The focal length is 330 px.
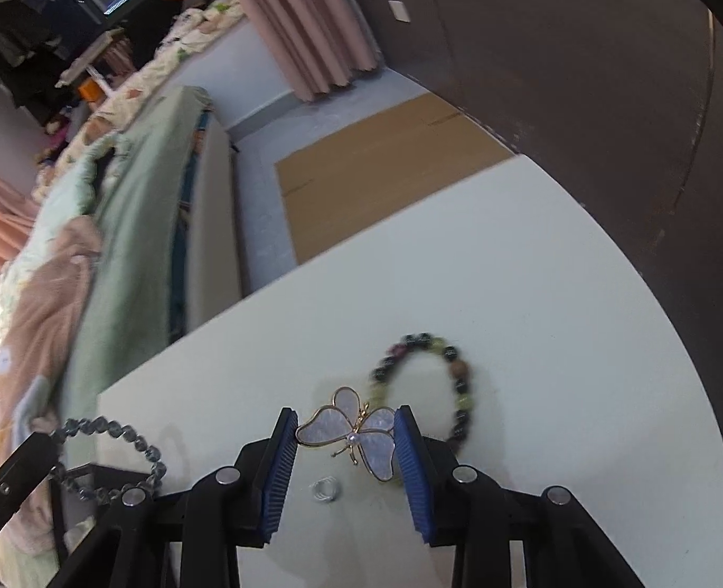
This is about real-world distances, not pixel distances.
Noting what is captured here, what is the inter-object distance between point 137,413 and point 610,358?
1.082 feet

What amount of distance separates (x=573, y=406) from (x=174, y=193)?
785 mm

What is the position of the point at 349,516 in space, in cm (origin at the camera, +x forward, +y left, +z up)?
(13.1, 0.4, -10.7)

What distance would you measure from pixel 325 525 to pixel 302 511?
0.015 m

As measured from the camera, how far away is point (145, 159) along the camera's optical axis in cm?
60.8

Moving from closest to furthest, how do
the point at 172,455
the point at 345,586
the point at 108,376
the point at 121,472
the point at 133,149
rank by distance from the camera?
the point at 345,586
the point at 121,472
the point at 172,455
the point at 108,376
the point at 133,149

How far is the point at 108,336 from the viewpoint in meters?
0.317

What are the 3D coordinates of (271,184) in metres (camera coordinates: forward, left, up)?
(1.119, 0.323, 0.411)

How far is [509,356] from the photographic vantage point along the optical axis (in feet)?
0.465

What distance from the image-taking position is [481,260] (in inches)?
6.73

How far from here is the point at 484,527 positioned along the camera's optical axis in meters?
0.054

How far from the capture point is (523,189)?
0.182 meters

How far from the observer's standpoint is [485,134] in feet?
2.851

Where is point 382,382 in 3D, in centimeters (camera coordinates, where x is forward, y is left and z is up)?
(15.7, -1.0, -4.4)

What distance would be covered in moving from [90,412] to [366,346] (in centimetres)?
33.1

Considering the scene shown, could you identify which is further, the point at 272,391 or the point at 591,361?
the point at 272,391

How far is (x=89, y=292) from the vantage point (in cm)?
38.2

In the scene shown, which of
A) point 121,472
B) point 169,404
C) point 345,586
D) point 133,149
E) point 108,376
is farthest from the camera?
point 133,149

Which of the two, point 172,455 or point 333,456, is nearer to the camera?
point 333,456

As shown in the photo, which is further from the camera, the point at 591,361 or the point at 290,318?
the point at 290,318

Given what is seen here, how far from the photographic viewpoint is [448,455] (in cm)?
8.6

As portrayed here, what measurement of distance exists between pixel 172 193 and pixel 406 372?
704 millimetres

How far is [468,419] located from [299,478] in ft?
0.301
